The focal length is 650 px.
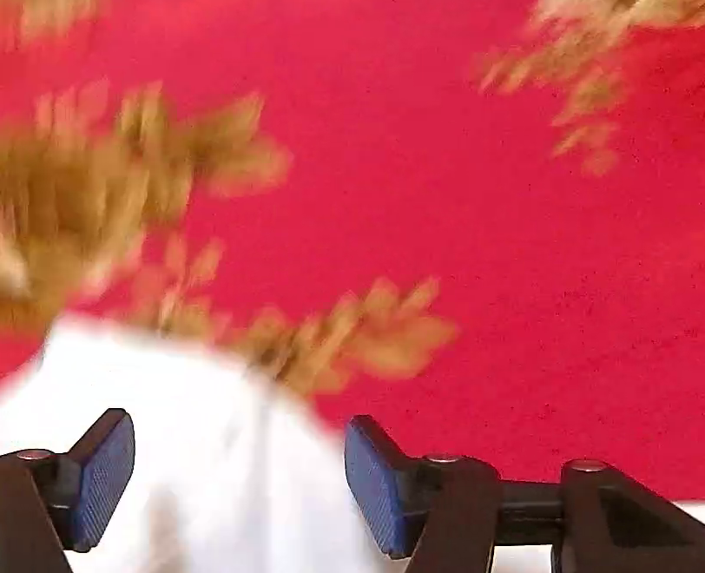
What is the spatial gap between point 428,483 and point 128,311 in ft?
0.655

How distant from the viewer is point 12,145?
0.382 metres

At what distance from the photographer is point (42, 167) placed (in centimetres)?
35.4

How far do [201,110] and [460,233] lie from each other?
0.184 meters

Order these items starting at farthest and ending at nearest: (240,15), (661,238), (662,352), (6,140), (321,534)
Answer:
(240,15)
(6,140)
(661,238)
(662,352)
(321,534)

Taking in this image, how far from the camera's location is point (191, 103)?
376 millimetres

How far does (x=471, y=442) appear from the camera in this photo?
0.205 m

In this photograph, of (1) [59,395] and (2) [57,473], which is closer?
(2) [57,473]

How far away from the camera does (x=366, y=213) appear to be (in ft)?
0.943

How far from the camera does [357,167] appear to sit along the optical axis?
31.1 centimetres

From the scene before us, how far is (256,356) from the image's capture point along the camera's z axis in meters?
0.240

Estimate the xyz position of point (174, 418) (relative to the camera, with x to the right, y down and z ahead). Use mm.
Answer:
(-61, 47, 218)

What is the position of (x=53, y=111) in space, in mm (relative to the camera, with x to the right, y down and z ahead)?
(-204, -122, 405)

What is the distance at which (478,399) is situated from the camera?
0.215m

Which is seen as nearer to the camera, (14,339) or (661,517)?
(661,517)

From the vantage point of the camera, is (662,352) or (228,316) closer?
(662,352)

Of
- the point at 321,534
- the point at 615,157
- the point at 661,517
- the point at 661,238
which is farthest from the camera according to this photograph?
the point at 615,157

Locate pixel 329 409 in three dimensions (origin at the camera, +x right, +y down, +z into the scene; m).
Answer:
(-0.007, 0.042, 0.220)

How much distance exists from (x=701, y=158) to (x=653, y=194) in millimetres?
45

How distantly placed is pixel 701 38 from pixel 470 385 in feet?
1.021

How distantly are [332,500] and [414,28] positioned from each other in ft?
1.046

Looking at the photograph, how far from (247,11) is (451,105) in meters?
0.211

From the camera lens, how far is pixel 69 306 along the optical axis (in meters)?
0.272
